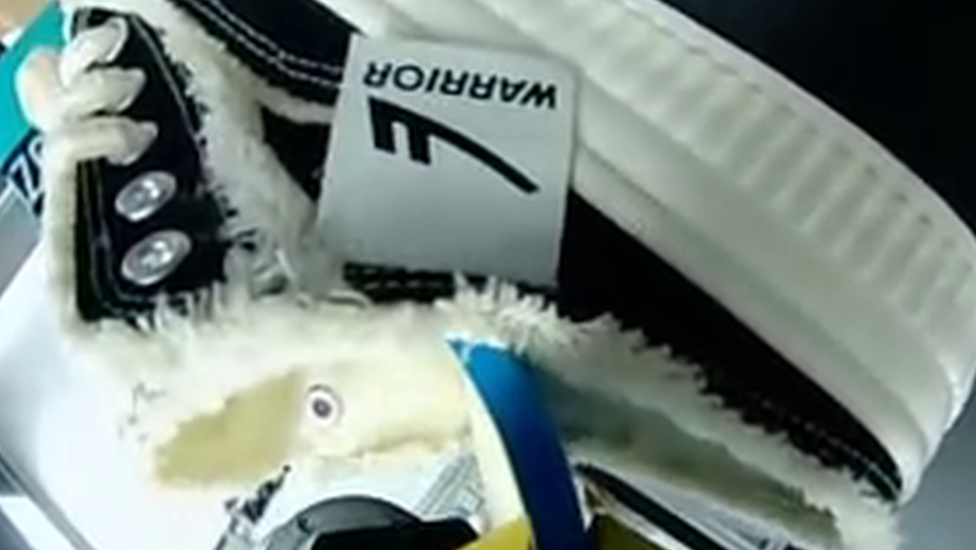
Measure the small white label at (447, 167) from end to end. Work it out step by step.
Real span ≈ 3.4 cm
Endpoints: (434, 268), (464, 46)
Span in pixels = √((464 − 434)² + (268 − 46)²) = 224 px
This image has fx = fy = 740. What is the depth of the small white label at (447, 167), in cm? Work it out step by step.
Distance = focal length × real span / span in pixels = 740 × 3.4 / 224 = 11.2 cm
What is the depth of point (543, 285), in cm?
10.4
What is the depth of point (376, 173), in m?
0.109
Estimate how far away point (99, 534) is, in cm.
269.4
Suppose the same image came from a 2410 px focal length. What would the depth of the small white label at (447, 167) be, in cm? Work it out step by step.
Distance = focal length × real span / span in pixels = 2410 × 3.4 / 224 = 36.6 cm
